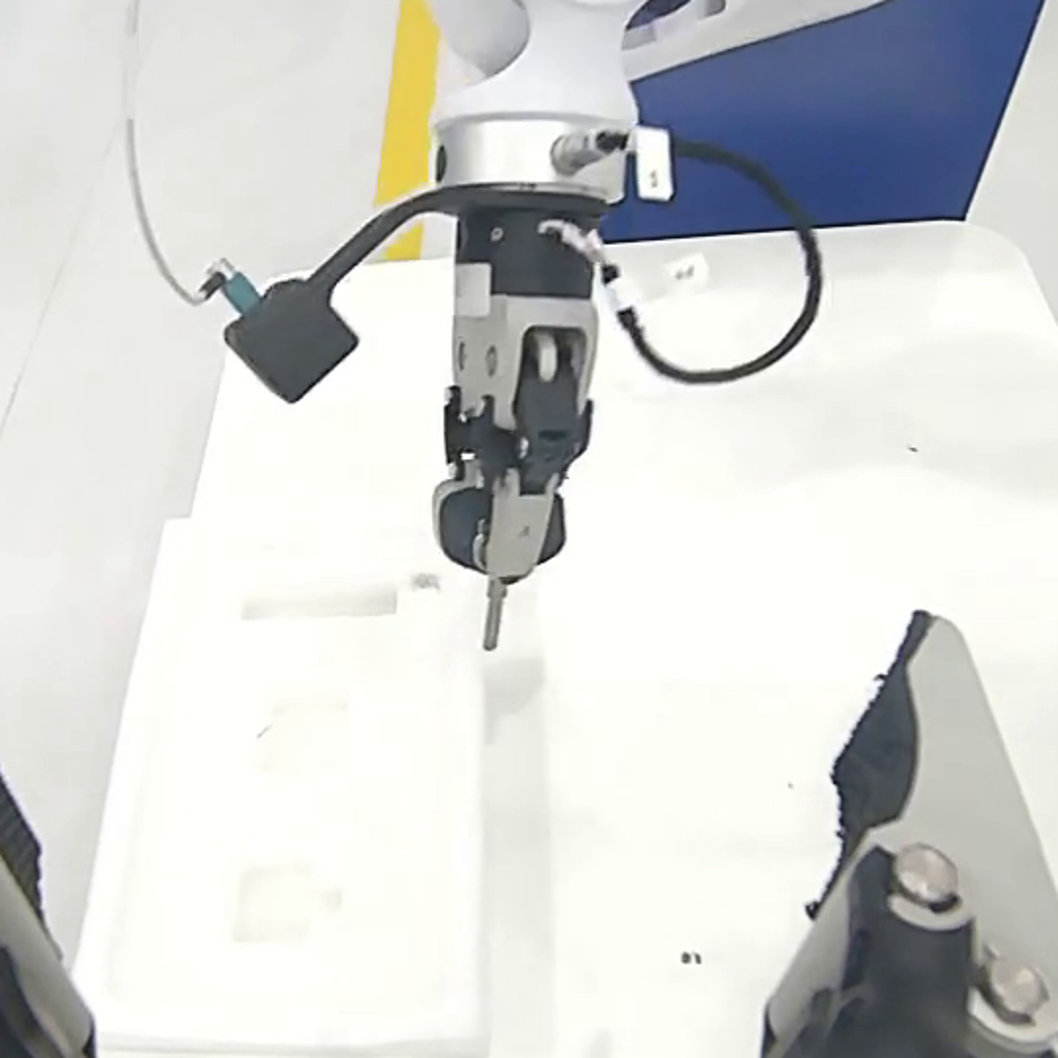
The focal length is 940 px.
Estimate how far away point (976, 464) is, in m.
0.579
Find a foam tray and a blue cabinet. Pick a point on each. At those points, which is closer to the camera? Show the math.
Foam tray: pixel (323, 781), depth ~ 49.7 cm
Blue cabinet: pixel (847, 92), depth ~ 68.1 cm
Comparison: 49.7 < 68.1
Answer: foam tray
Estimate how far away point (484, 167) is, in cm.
33.9
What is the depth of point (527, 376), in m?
0.355
